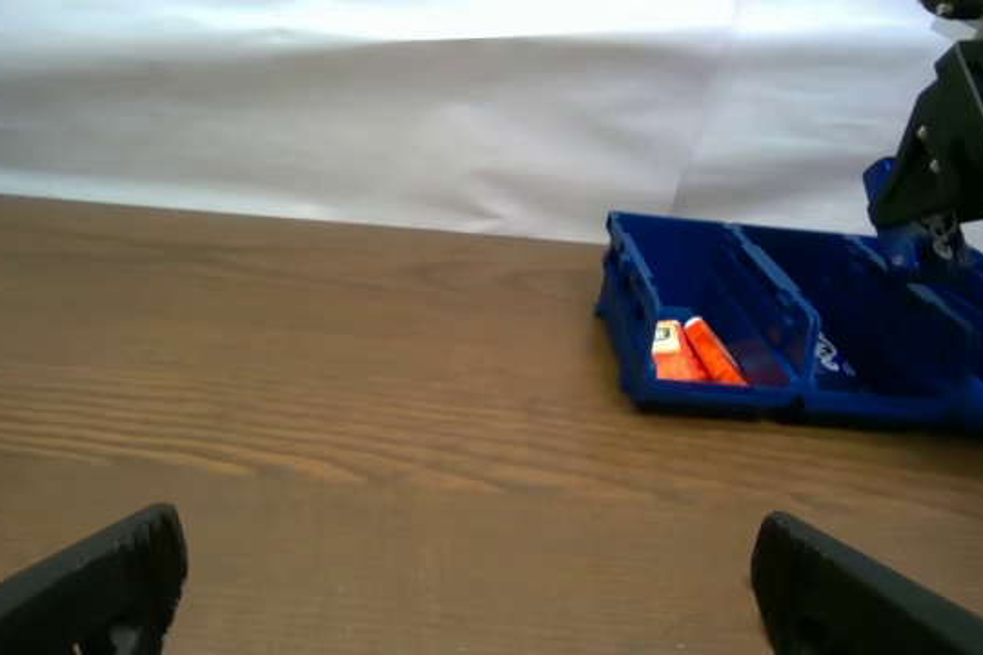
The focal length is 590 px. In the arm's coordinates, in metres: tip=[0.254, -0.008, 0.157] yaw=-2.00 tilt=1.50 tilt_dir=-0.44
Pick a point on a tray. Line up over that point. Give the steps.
Tray: pixel (798, 346)
Going straight down, the gripper lands: below the picture
Error right in the picture: about 0.206 m
Error up in the picture: about 0.254 m
Picture right, in the arm's axes = (cos(yaw), sin(yaw)) = (cos(-2.00), sin(-2.00)) = (-0.416, -0.909)
Picture up, in the arm's axes = (-sin(yaw), cos(yaw)) = (0.909, -0.416)
Move = error right * picture right + error up * picture up = 0.206 * (-0.416, -0.909) + 0.254 * (0.909, -0.416) = (0.145, -0.293) m
Target = tip + move = (0.254, -0.008) + (0.145, -0.293) = (0.399, -0.301) m
Length of the move = sqrt(0.145^2 + (-0.293)^2) = 0.327 m
Lined up already (within 0.02 m)? 0.327 >= 0.02, so no
